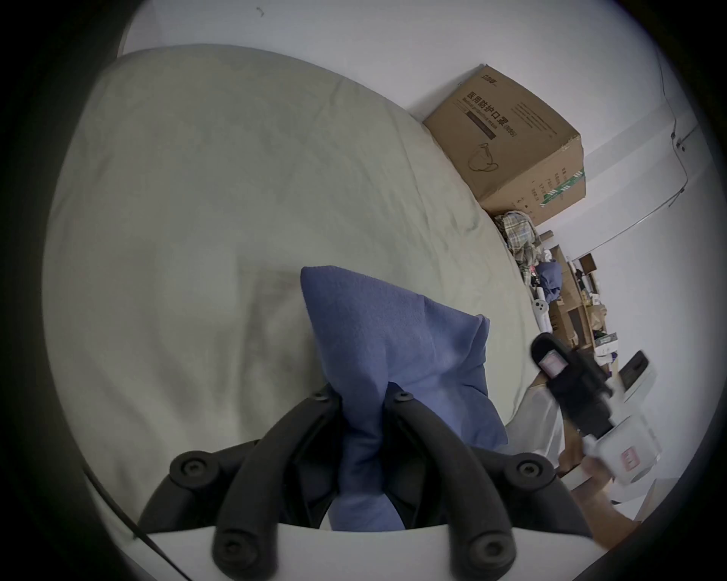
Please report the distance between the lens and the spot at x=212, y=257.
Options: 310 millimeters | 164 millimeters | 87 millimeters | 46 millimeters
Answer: 164 millimeters
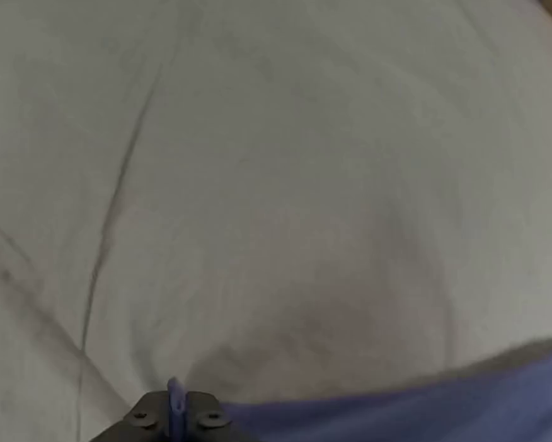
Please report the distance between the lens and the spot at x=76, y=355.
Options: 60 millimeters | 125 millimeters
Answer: 125 millimeters
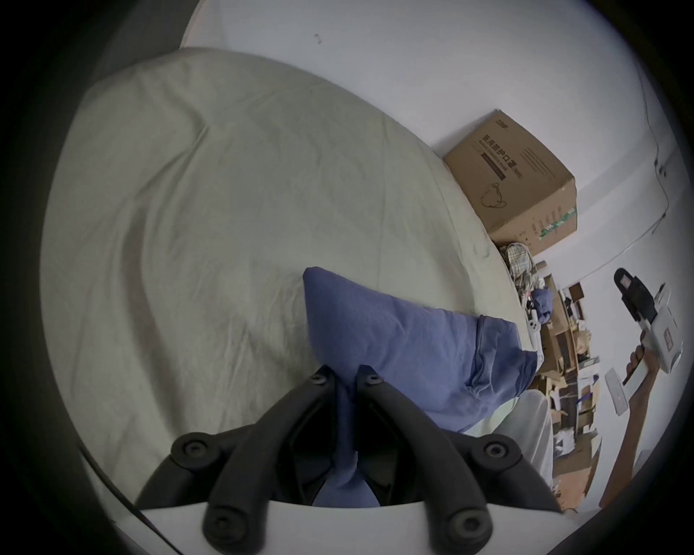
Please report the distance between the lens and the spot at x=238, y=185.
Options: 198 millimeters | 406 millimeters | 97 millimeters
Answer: 198 millimeters
